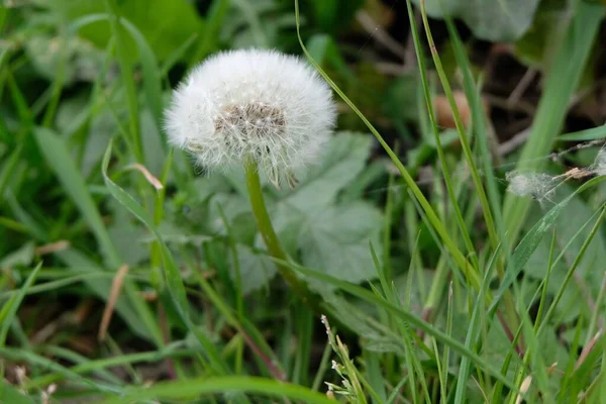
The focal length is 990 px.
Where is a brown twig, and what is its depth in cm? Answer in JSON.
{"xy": [112, 301], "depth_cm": 30.6}
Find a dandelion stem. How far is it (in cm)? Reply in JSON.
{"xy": [271, 233], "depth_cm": 27.0}
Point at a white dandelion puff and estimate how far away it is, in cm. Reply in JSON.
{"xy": [253, 112], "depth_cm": 24.5}
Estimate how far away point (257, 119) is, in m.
0.245
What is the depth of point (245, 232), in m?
0.294
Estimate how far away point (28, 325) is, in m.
0.326
